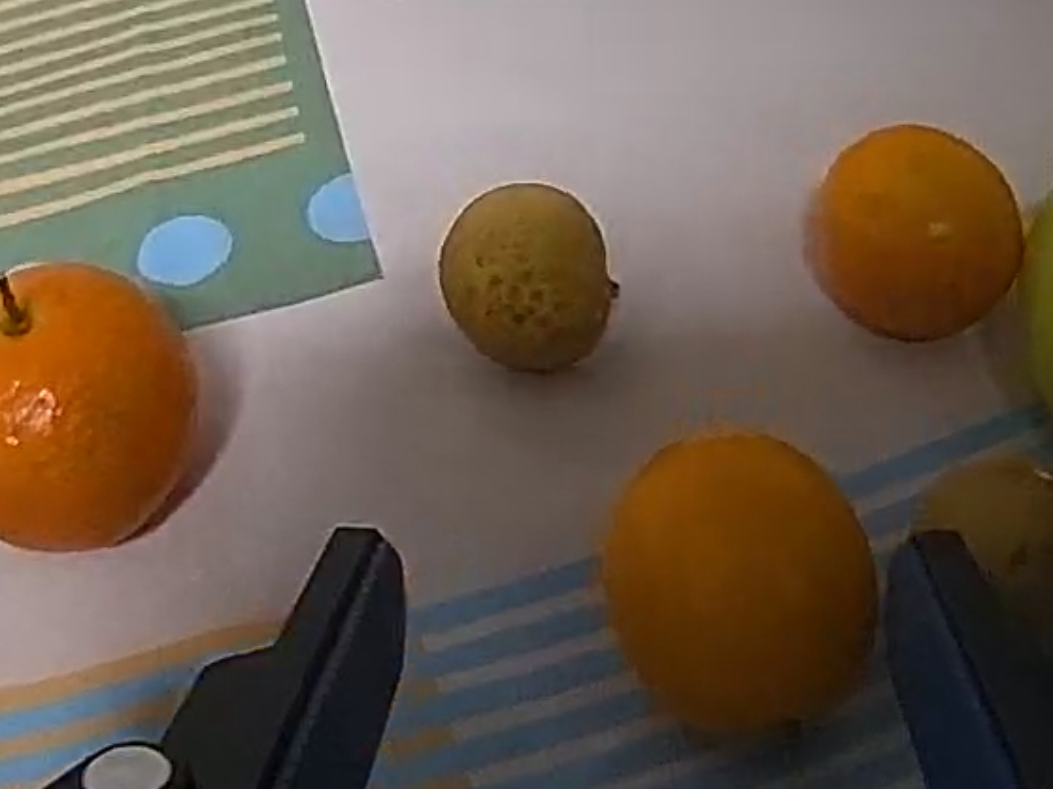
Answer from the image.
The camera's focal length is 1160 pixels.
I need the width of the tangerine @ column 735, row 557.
3.1 cm.

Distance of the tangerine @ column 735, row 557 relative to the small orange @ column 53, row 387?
8.7 cm.

